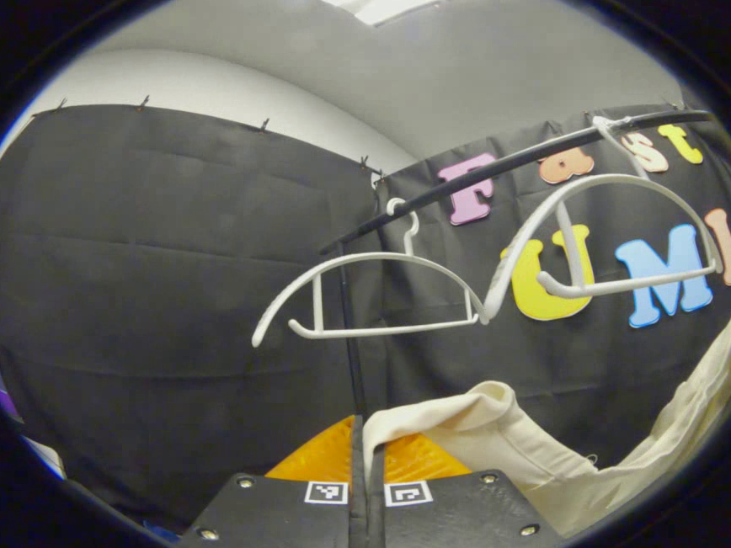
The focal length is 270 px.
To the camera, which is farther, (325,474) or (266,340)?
(266,340)

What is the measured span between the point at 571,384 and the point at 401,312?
2.054ft

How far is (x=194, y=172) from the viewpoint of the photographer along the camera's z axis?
739 millimetres

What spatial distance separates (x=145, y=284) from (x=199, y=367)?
0.942 ft

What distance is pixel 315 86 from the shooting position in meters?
1.97

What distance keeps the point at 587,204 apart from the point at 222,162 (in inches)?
52.17

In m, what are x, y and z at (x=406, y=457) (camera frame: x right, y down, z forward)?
(0.018, 0.090, 0.089)

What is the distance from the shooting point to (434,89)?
1.88 metres

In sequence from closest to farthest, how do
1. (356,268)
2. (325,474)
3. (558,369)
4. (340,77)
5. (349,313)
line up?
(325,474) → (349,313) → (558,369) → (356,268) → (340,77)

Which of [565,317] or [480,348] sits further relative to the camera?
[480,348]

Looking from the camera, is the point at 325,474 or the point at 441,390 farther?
the point at 441,390

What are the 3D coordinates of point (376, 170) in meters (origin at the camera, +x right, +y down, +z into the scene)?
(0.069, -0.709, 1.512)

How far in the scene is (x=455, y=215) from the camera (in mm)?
1015

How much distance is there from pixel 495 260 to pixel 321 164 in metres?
0.93

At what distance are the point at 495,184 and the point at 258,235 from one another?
3.019 ft

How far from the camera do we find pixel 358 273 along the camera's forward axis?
1.01 metres

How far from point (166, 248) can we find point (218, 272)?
7.15 inches

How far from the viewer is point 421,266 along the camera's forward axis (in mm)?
974

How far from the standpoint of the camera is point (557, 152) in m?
0.21

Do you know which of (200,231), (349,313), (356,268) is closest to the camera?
(349,313)

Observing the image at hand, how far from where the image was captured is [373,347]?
0.89 m

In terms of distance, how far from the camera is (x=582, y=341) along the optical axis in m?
0.53

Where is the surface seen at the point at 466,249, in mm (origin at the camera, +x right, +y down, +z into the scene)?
(372, -103, 934)
